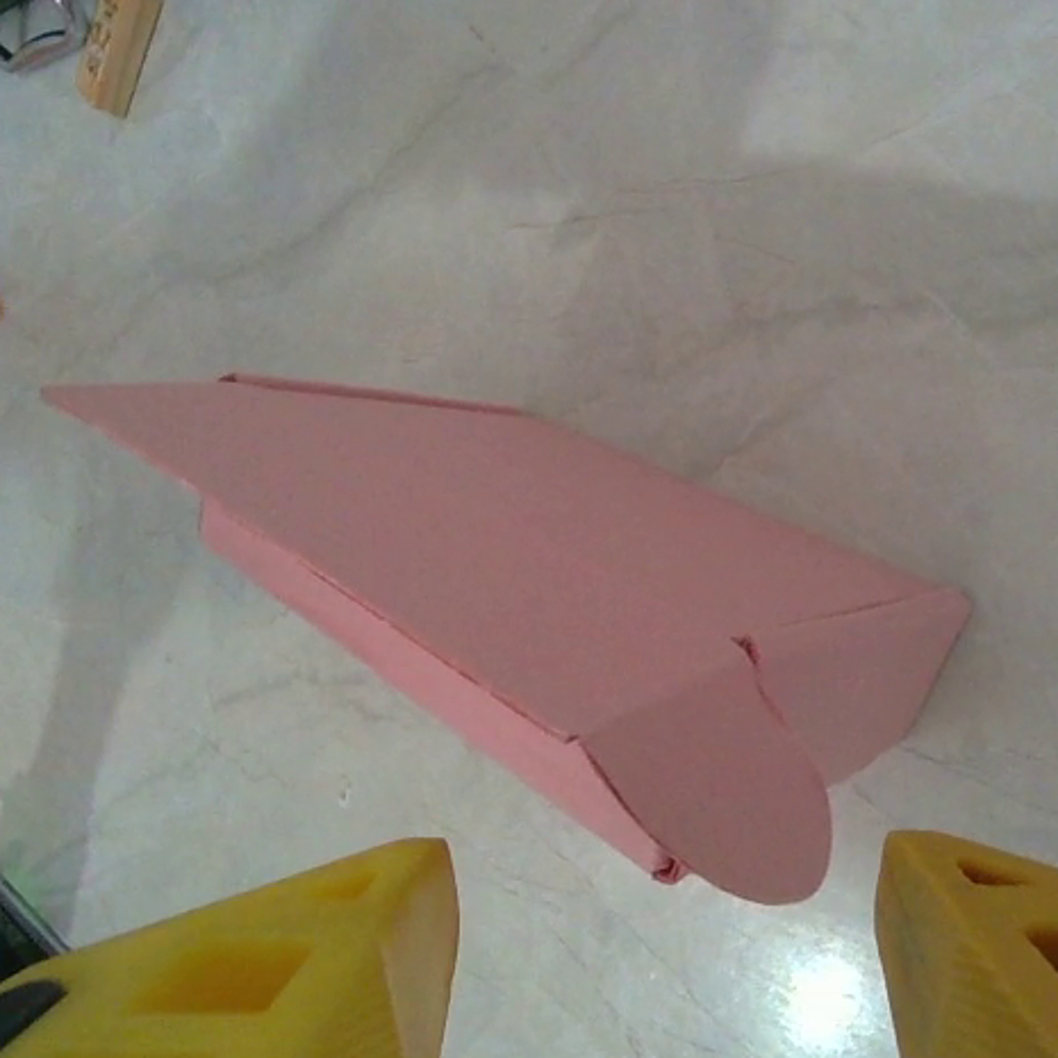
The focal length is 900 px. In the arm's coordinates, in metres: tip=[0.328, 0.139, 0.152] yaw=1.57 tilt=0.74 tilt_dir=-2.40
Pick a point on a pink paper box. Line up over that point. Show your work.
Pink paper box: at (676, 660)
Where the gripper would land: (740, 847)
Gap right in the picture ~ -0.014 m
Gap up in the picture ~ 0.022 m
Picture right, in the arm's axes = (cos(yaw), sin(yaw)) = (cos(1.57), sin(1.57)) = (0.001, 1.000)
Picture up, in the arm's axes = (-sin(yaw), cos(yaw)) = (-1.000, 0.001)
Move = gap right * picture right + gap up * picture up = -0.014 * (0.001, 1.000) + 0.022 * (-1.000, 0.001) = (-0.022, -0.014) m
Target = tip + move = (0.328, 0.139) + (-0.022, -0.014) = (0.306, 0.125) m
Length of the move = sqrt((-0.022)**2 + (-0.014)**2) = 0.026 m
Lined up already (within 0.02 m)? 0.026 >= 0.02, so no
